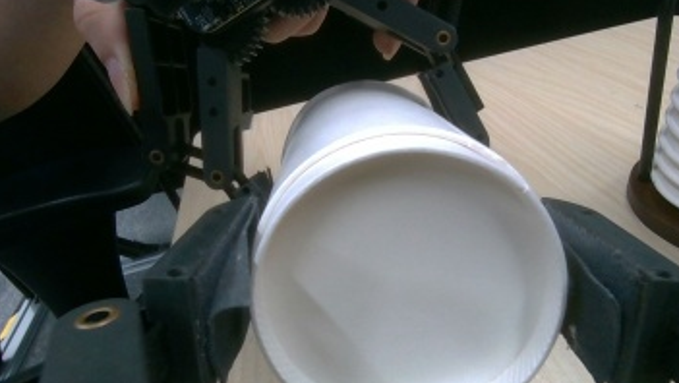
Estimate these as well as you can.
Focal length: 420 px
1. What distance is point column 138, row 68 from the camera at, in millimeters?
Maybe 140 mm.
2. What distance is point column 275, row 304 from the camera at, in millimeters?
Maybe 78 mm.
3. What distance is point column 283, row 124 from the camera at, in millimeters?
Maybe 413 mm.
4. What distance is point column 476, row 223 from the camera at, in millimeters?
Maybe 72 mm.
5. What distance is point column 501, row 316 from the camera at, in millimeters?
Maybe 77 mm.
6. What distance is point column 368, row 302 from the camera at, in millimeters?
Maybe 77 mm.
